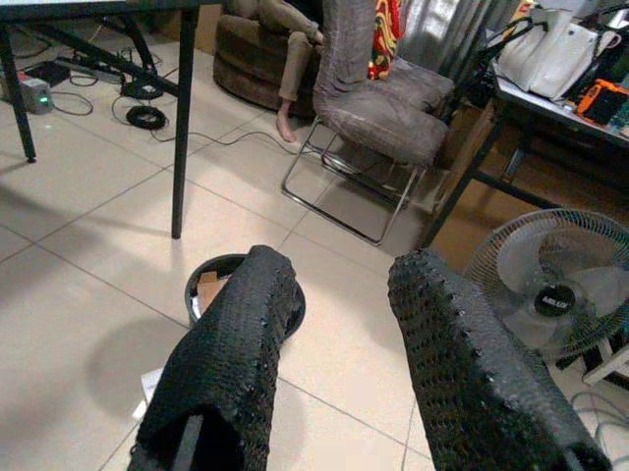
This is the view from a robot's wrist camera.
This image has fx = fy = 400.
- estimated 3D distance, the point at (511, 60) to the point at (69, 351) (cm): 130.8
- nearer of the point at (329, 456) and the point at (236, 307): point at (236, 307)
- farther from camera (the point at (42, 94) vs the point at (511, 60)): point at (42, 94)
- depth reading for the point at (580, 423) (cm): 6.0
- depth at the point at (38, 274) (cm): 99.5
